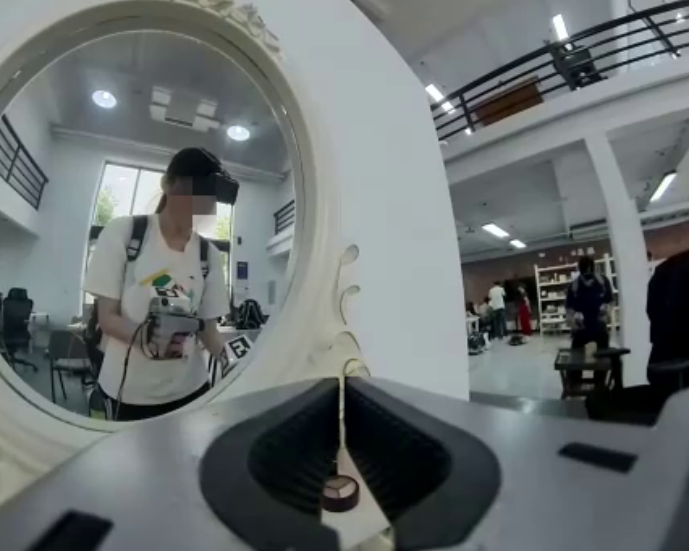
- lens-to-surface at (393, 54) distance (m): 0.75
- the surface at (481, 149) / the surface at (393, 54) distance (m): 1.97
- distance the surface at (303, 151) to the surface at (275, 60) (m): 0.16
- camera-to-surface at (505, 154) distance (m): 2.04
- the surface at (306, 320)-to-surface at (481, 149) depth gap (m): 1.90
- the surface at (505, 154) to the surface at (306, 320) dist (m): 2.73
